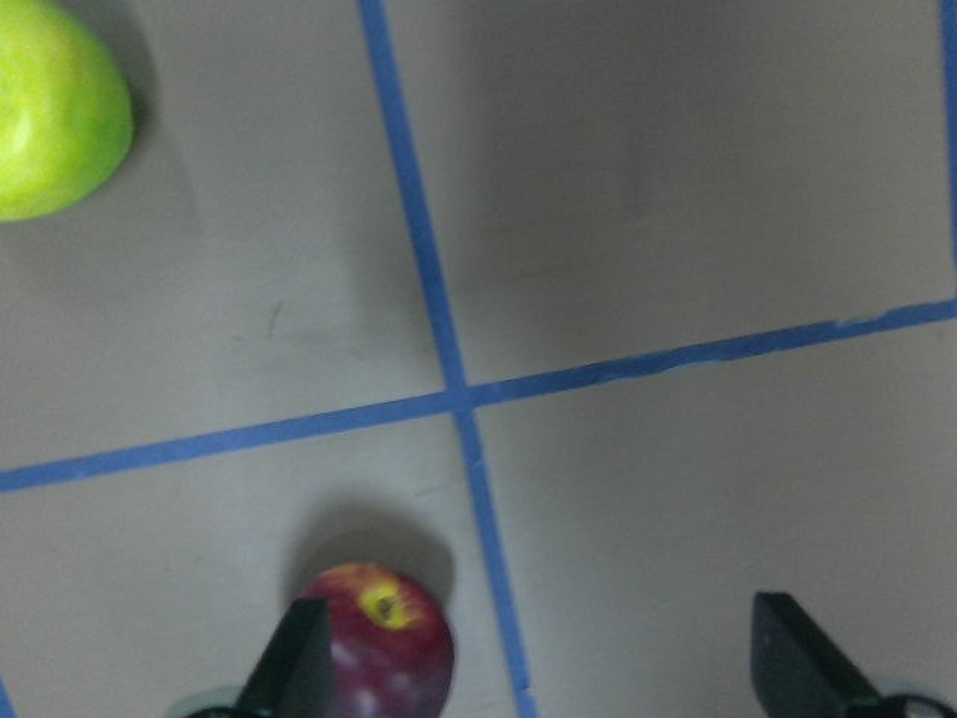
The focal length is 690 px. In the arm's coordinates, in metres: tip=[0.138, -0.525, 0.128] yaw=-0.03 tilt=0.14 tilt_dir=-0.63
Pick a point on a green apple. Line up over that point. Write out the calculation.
Green apple: pixel (65, 96)
Going straight down, the gripper lands at: (477, 441)
Offset right in the picture ≈ -0.129 m
Offset up in the picture ≈ 0.130 m
Picture right, in the arm's axes = (cos(yaw), sin(yaw)) = (cos(-0.03), sin(-0.03)) = (1.000, -0.030)
Picture up, in the arm's axes = (-sin(yaw), cos(yaw)) = (0.030, 1.000)
Move = offset right × picture right + offset up × picture up = -0.129 × (1.000, -0.030) + 0.130 × (0.030, 1.000) = (-0.125, 0.134) m
New position = tip + move = (0.138, -0.525) + (-0.125, 0.134) = (0.013, -0.391) m
Length of the move = √((-0.125)² + 0.134²) = 0.183 m
Lined up before moving (within 0.02 m)? 0.183 ≥ 0.02, so no
